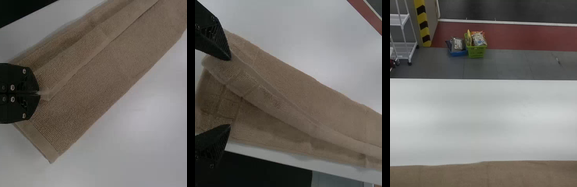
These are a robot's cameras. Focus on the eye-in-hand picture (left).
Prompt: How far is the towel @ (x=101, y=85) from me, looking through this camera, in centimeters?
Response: 27.9 centimeters

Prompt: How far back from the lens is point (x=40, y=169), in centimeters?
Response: 23.1 centimeters

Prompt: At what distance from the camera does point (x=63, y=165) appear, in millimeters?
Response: 247 millimeters

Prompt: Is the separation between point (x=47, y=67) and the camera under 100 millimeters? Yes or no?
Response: No

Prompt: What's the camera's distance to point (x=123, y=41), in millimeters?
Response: 307 millimeters

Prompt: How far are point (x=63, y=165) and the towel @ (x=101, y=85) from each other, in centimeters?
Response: 14.8 centimeters

